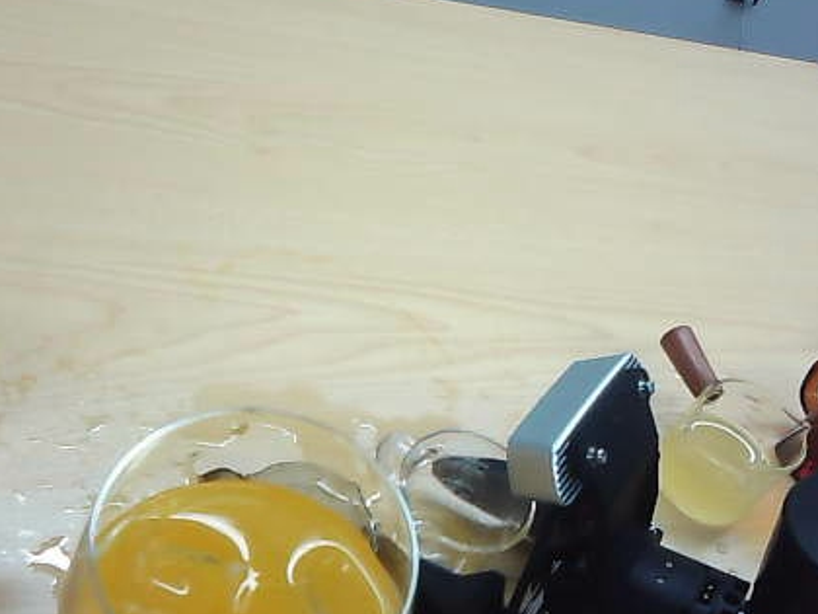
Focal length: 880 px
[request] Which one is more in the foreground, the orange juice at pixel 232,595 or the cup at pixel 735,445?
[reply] The orange juice.
